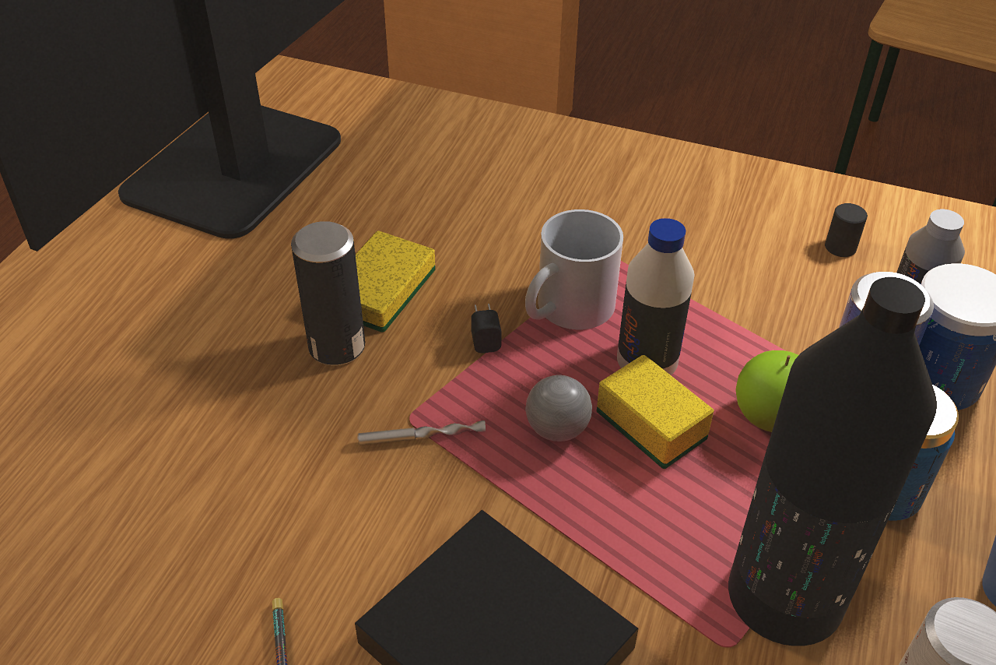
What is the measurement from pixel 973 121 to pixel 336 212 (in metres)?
2.42

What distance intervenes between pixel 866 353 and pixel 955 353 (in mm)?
336

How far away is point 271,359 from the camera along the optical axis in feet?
3.23

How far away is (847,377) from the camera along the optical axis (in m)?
0.61

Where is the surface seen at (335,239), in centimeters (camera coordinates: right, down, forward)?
(-13.8, -7.9, 90.0)

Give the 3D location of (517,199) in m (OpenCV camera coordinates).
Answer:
(0.022, -0.146, 1.159)

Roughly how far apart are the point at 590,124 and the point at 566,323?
0.35m

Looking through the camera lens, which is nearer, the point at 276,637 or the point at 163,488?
the point at 276,637

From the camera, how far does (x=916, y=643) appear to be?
2.170 feet

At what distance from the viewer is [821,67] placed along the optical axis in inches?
125.08

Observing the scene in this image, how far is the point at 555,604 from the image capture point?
0.77m

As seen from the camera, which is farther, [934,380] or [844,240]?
[844,240]

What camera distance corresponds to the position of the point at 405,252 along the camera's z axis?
105.2 cm

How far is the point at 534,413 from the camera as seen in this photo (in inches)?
34.86

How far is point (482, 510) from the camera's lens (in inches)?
32.60

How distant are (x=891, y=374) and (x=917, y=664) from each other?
0.639 ft

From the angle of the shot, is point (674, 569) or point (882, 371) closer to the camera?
point (882, 371)

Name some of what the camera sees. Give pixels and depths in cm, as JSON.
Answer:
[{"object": "sponge", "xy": [390, 276], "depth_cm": 102.6}, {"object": "bottle", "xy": [657, 298], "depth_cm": 89.4}]
